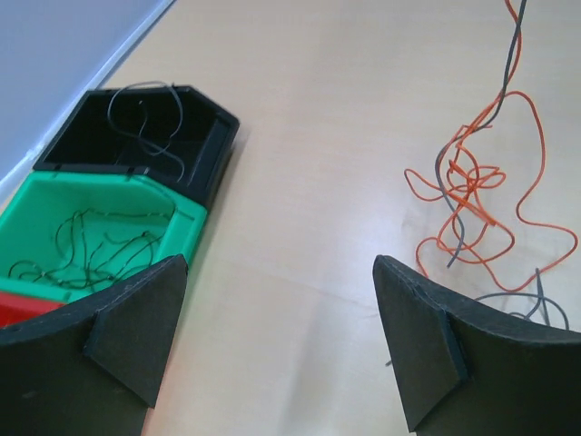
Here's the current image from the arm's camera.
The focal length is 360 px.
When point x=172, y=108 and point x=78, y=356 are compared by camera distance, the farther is point x=172, y=108.
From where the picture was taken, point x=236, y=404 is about eleven inches away.
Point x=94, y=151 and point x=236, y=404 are thirteen inches apart.
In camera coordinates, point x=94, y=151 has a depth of sixteen inches.
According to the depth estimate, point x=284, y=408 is eleven inches from the camera.
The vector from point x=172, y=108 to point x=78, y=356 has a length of fifteen inches.
